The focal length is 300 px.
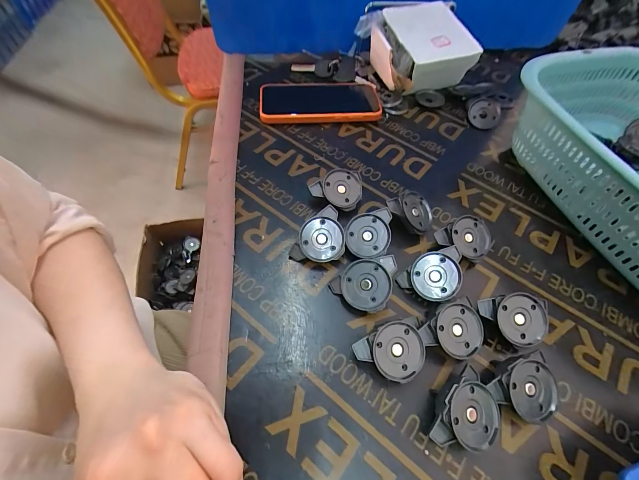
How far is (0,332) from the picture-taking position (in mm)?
191

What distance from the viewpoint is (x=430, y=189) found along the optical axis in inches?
13.53

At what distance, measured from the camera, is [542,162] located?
39.8cm

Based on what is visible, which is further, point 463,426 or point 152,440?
point 463,426

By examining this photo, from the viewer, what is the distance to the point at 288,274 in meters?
0.28

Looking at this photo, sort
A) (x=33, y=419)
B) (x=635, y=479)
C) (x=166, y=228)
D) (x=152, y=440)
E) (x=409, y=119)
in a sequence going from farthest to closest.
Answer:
1. (x=166, y=228)
2. (x=409, y=119)
3. (x=33, y=419)
4. (x=635, y=479)
5. (x=152, y=440)

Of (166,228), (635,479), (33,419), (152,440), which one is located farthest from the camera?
(166,228)

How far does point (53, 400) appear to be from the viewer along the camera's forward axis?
0.746 feet

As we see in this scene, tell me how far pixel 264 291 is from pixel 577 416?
10.42 inches

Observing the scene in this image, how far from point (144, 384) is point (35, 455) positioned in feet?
0.30

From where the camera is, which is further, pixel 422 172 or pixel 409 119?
pixel 409 119

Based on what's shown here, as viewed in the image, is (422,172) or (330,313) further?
(422,172)

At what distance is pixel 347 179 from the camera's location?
1.053 feet

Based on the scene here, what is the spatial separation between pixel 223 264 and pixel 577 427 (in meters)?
0.31

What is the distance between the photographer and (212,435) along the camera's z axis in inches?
6.68

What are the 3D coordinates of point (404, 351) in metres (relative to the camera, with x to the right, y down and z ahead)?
(0.066, 0.086, 0.230)

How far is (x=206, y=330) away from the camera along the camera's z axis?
0.771 feet

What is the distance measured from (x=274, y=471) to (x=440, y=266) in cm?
20.2

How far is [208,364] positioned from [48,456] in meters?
0.12

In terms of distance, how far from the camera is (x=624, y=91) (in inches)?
14.94

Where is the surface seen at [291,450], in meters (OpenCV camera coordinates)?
(-0.019, 0.145, 0.207)

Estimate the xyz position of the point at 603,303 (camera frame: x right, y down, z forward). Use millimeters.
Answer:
(267, 59, 280)

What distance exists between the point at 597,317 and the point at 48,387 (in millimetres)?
463
